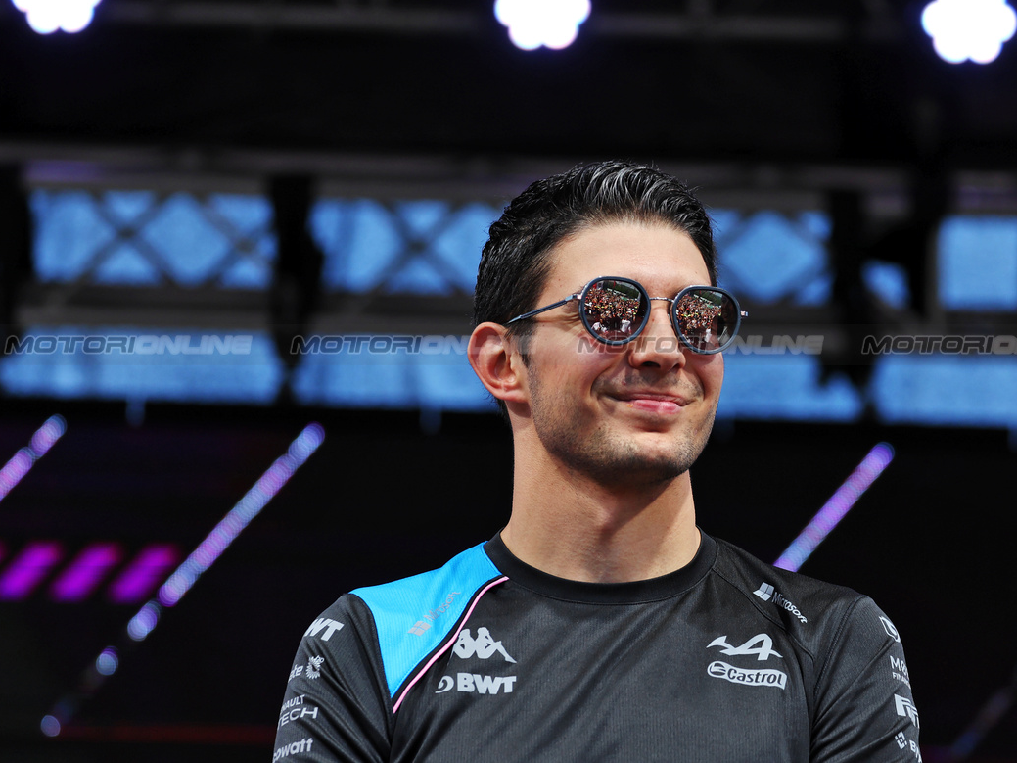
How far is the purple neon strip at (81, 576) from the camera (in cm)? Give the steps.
Endpoints: (112, 543), (60, 601)
True span ≈ 36.5 cm
Span in pixels = √((112 − 60)² + (601 − 543)²) = 78 px
Focal length ≈ 2290 px
Distance from the camera = focal length × true span ÷ span in pixels = 2290 × 36.5 ÷ 78 = 1071.6 cm
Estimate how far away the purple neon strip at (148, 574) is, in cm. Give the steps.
Endpoints: (171, 544), (116, 603)
True span ≈ 37.3 cm
Span in pixels = √((171 − 116)² + (603 − 544)²) = 81 px
Distance from the camera = focal length × true span ÷ span in pixels = 2290 × 37.3 ÷ 81 = 1054.5 cm
